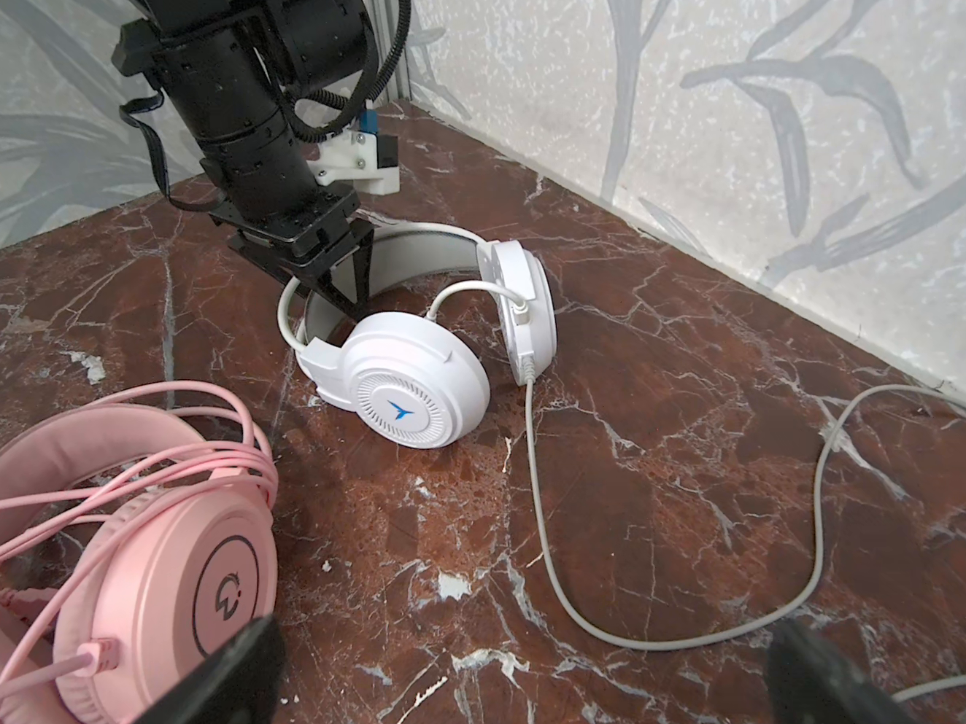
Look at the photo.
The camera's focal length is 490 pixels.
In this photo, the way the pink headphones at (63, 601) must go, left or right, to reach the white headphones at (413, 387) is right.
Pushing the pink headphones at (63, 601) to the white headphones at (413, 387) moves it, in depth from the camera, farther
In image terms, the vertical direction the pink headphones at (63, 601) must move to reach the white headphones at (413, 387) is up.
